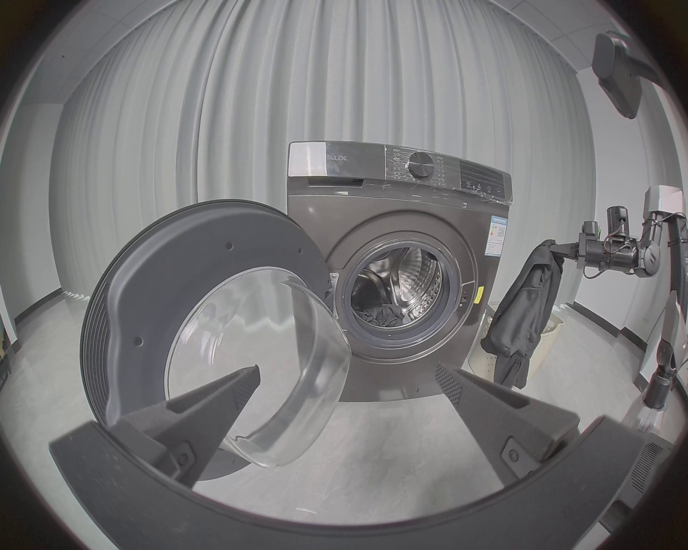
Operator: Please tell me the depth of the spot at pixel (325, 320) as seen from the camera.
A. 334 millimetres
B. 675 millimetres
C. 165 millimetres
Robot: A
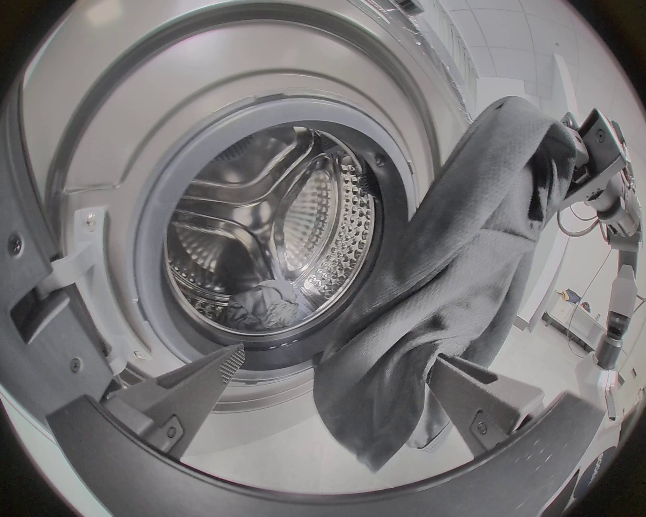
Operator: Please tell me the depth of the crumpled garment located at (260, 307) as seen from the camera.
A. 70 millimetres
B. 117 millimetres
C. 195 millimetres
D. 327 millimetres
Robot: D
